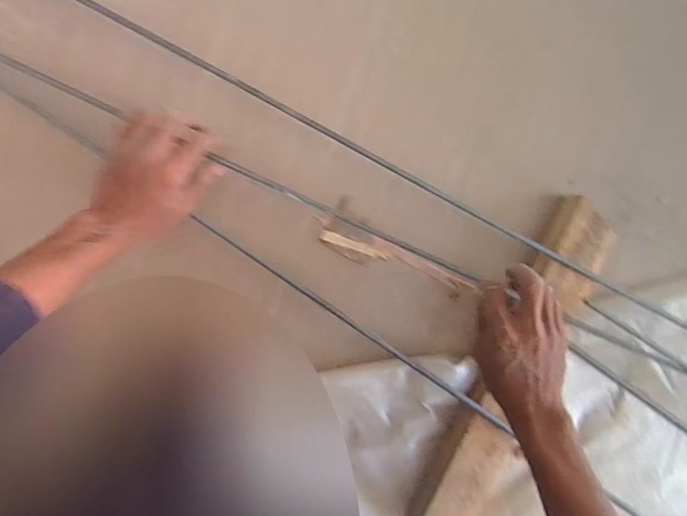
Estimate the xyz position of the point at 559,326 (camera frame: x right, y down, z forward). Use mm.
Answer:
(197, 61, 401)

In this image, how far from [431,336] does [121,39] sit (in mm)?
453

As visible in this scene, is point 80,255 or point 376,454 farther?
point 376,454

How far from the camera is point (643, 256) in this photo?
50.3cm

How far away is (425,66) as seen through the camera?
0.47 m

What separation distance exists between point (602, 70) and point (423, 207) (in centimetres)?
37.9

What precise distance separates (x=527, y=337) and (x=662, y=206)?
11.22 inches

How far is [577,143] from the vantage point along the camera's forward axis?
0.52 meters

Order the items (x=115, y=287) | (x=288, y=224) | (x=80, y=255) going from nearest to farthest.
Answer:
(x=80, y=255) < (x=115, y=287) < (x=288, y=224)

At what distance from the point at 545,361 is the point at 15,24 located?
1.959 ft

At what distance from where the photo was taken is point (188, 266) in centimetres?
46.2

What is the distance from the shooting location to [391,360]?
48.8 cm

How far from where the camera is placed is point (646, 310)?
50.4 centimetres

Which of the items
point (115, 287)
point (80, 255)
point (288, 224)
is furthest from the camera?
point (288, 224)

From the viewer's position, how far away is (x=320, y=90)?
0.48 meters

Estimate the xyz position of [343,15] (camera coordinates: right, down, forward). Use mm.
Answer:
(0, -259, 469)

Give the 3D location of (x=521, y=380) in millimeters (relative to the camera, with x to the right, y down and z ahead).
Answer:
(155, 105, 384)

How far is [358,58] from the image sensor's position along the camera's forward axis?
0.47 meters

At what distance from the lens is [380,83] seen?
1.561 feet

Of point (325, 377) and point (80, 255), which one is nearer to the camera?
point (80, 255)

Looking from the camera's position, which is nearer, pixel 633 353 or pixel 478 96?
pixel 478 96

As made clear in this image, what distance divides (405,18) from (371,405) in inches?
16.49

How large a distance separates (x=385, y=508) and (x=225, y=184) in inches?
15.44
